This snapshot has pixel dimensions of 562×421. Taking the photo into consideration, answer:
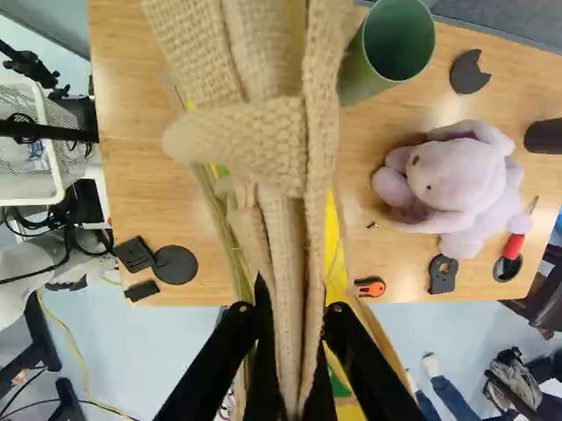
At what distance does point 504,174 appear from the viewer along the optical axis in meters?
0.28

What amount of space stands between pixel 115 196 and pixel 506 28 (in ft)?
2.82

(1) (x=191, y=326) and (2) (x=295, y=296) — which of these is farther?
(1) (x=191, y=326)

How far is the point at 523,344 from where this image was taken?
1.71 meters

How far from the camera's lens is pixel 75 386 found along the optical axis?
131.0cm

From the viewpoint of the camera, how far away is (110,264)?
2.221 feet

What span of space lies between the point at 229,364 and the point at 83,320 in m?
1.68

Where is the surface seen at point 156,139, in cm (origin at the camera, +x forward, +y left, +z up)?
(37.3, 23.4, 14.2)

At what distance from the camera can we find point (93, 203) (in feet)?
1.84

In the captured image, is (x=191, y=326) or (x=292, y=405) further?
(x=191, y=326)

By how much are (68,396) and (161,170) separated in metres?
1.95

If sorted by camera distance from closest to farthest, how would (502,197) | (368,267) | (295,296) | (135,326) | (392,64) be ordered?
(295,296) < (392,64) < (502,197) < (368,267) < (135,326)

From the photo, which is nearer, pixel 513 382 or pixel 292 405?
pixel 292 405

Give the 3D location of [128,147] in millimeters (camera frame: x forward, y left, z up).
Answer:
(372, 284, 128)

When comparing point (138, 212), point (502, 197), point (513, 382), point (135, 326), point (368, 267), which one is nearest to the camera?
point (502, 197)

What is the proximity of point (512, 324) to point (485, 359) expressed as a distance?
0.37m

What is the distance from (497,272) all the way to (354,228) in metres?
0.43

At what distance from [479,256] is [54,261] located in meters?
1.08

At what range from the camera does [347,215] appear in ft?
1.50

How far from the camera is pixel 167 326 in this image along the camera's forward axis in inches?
50.01

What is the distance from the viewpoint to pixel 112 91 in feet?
1.14

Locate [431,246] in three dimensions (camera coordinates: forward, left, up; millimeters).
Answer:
(502, -344, -65)

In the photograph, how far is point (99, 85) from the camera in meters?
0.34
